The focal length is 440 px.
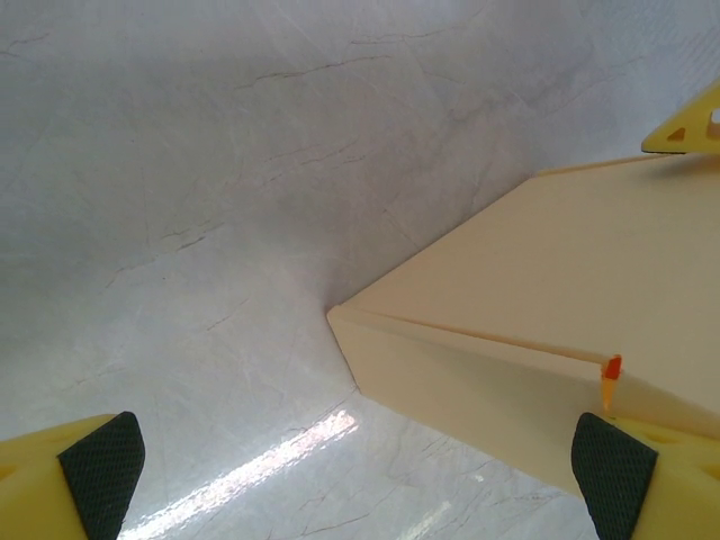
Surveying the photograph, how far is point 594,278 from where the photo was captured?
0.411 feet

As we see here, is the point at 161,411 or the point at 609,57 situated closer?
the point at 161,411

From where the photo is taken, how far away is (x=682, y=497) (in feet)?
0.21

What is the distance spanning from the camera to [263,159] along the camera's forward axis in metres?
0.15

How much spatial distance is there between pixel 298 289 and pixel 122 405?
67 millimetres

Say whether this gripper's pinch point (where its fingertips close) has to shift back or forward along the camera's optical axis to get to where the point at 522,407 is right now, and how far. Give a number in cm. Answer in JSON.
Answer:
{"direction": "forward", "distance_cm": 1.9}

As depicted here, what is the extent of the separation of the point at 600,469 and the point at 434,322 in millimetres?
60

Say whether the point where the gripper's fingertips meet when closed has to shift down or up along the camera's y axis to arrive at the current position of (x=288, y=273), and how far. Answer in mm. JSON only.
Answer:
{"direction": "up", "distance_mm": 34}

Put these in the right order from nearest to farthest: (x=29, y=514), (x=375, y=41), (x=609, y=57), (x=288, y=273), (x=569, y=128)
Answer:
(x=29, y=514) → (x=288, y=273) → (x=375, y=41) → (x=569, y=128) → (x=609, y=57)

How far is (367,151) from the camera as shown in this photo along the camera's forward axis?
0.589ft

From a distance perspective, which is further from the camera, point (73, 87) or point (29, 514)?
point (73, 87)

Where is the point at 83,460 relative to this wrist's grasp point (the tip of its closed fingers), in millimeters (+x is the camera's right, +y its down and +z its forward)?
(-47, -3, -18)

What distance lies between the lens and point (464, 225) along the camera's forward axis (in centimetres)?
20.8

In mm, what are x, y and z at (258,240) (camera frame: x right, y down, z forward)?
(-33, -11, 153)

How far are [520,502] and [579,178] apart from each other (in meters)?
0.18

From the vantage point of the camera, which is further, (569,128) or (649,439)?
(569,128)

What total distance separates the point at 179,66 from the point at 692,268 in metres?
0.16

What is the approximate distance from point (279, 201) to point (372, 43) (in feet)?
0.26

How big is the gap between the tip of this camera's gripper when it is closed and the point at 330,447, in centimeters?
8.6

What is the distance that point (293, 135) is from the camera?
0.16 meters

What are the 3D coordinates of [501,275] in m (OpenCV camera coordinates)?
(0.050, 0.001, 0.149)

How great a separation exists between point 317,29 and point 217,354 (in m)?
0.12

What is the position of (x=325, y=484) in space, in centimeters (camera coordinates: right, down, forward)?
(-1.1, 8.2, 17.0)

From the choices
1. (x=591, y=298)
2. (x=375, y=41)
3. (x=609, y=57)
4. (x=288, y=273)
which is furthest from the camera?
(x=609, y=57)

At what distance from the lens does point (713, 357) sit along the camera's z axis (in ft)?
0.28

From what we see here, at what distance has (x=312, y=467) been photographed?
0.546 ft

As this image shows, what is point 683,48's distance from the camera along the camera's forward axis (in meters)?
0.38
